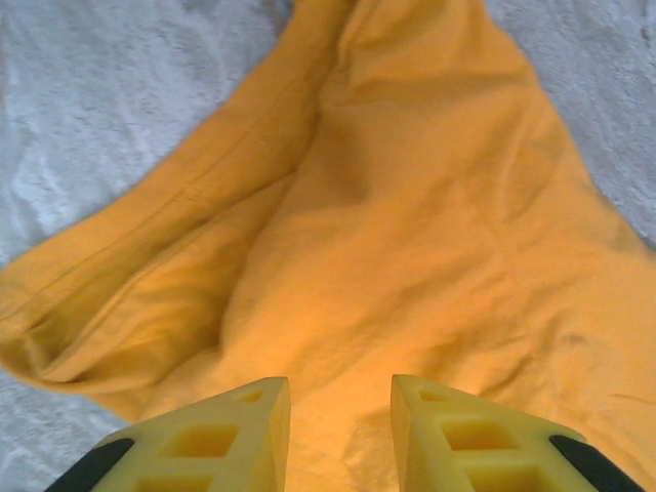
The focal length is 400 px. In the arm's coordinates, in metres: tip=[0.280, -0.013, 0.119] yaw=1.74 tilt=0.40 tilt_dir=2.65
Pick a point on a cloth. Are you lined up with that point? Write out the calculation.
Cloth: pixel (385, 210)
Going straight down, the gripper lands at: (296, 315)
Gap right in the picture: about 0.037 m
Gap up in the picture: about 0.039 m
Picture right, in the arm's axes = (cos(yaw), sin(yaw)) = (cos(1.74), sin(1.74)) = (-0.168, 0.986)
Picture up, in the arm's axes = (-sin(yaw), cos(yaw)) = (-0.986, -0.168)
Move = gap right * picture right + gap up * picture up = 0.037 * (-0.168, 0.986) + 0.039 * (-0.986, -0.168) = (-0.045, 0.030) m
Target = tip + move = (0.280, -0.013) + (-0.045, 0.030) = (0.235, 0.017) m
Length of the move = sqrt((-0.045)^2 + 0.030^2) = 0.054 m
Lined up (within 0.02 m)? 0.054 >= 0.02, so no
